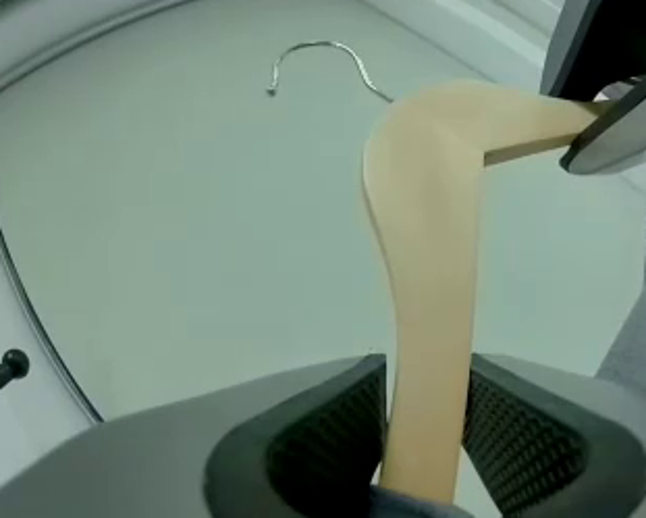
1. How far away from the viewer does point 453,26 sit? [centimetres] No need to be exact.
97
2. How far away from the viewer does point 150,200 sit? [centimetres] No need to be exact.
69
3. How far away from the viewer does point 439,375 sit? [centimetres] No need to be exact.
9
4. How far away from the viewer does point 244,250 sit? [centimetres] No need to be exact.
66
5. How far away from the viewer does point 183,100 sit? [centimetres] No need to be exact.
81
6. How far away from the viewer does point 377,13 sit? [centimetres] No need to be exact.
112
